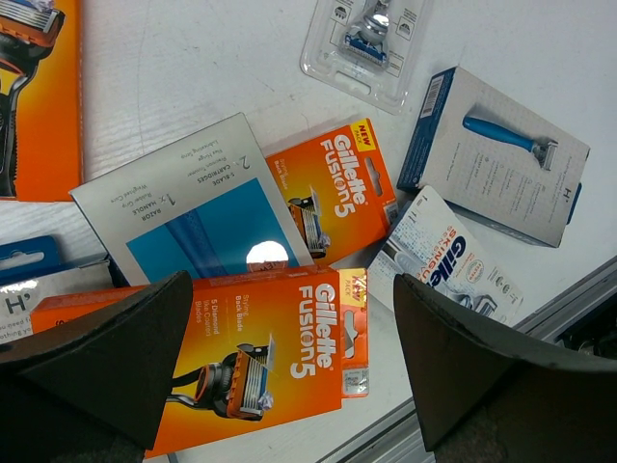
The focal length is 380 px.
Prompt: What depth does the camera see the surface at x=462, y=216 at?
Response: Roughly 38.3 cm

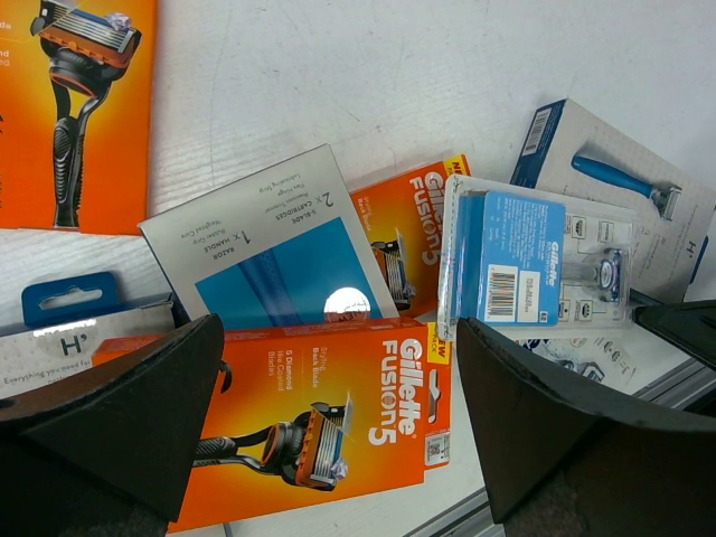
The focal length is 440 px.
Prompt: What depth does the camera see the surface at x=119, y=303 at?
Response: Roughly 26.9 cm

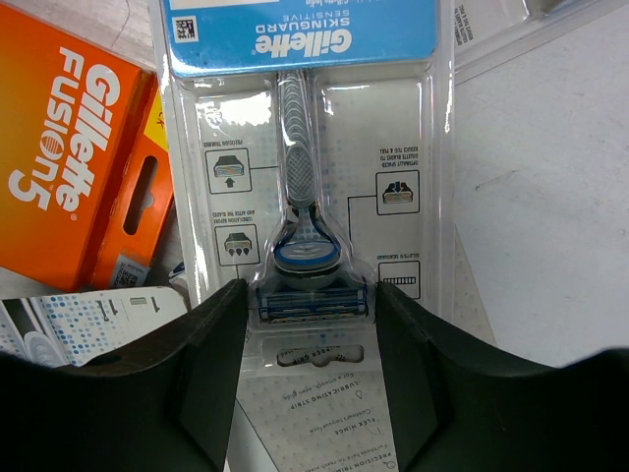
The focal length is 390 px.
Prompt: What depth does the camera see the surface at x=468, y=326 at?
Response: Roughly 15.7 cm

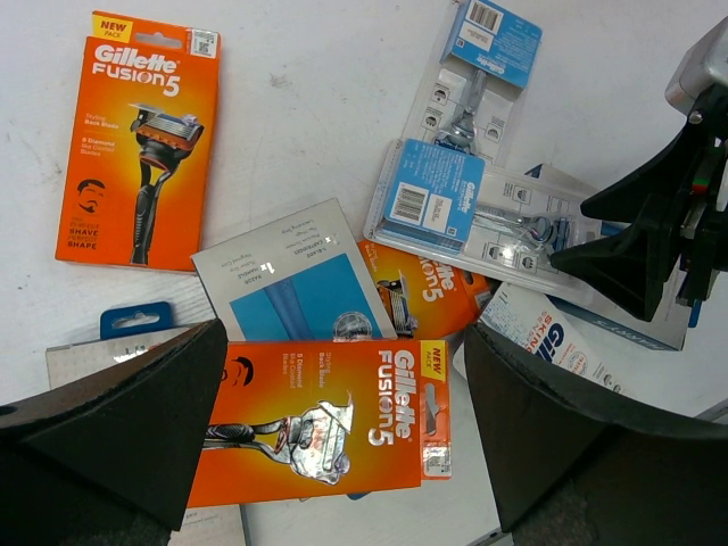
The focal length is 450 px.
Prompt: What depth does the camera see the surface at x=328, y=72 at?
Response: Roughly 40.3 cm

